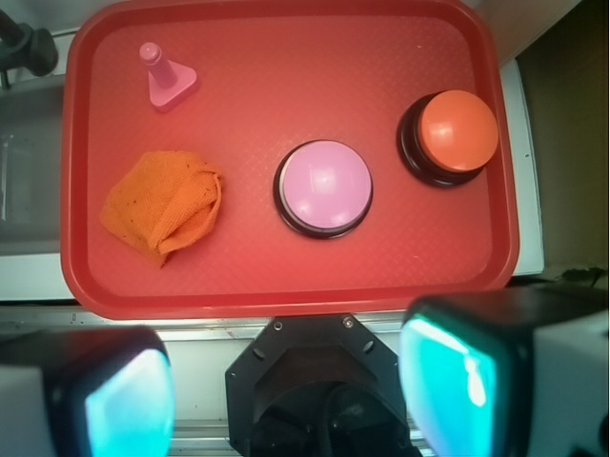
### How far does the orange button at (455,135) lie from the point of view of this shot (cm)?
25.6 cm

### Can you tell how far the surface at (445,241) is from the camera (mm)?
287 mm

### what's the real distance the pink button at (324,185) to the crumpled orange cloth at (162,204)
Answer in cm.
13.2 cm

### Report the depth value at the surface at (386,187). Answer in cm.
28.8 cm

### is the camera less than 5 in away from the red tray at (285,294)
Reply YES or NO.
NO

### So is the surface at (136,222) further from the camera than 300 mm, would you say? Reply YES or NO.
NO

